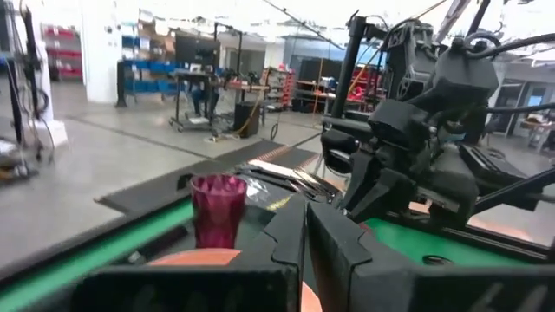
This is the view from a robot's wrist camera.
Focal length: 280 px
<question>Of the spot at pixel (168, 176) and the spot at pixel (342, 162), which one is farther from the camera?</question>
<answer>The spot at pixel (168, 176).</answer>
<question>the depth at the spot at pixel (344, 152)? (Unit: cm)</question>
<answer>About 38.3 cm.</answer>
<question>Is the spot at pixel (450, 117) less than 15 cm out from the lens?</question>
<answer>No.</answer>
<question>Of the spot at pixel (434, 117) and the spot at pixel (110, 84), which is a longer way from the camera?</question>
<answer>The spot at pixel (110, 84).</answer>
